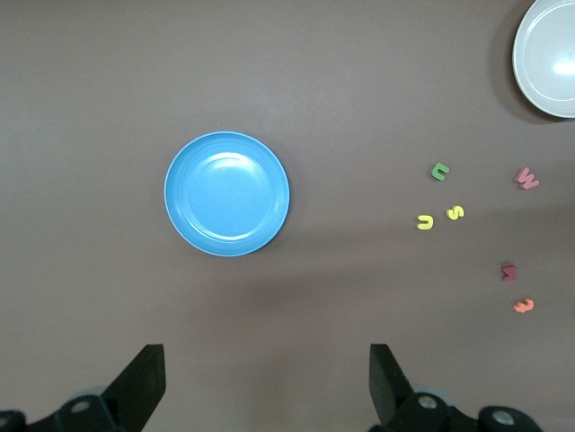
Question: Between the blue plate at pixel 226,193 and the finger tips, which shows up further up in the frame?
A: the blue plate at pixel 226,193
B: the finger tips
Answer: A

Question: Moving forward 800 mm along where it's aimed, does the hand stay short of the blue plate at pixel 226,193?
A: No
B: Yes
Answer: A

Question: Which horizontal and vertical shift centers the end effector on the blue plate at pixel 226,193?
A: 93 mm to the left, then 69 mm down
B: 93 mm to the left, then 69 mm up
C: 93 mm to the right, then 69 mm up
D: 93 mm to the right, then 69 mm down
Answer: B

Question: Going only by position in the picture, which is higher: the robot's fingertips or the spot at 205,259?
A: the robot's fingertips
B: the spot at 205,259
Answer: B

